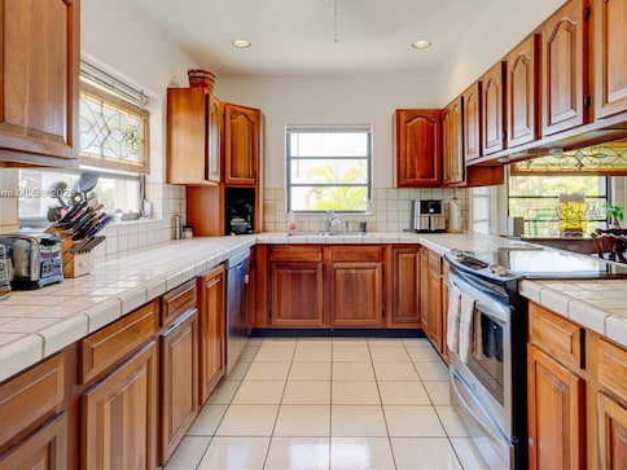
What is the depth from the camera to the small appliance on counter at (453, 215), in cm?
370.3
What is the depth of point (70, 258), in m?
1.561
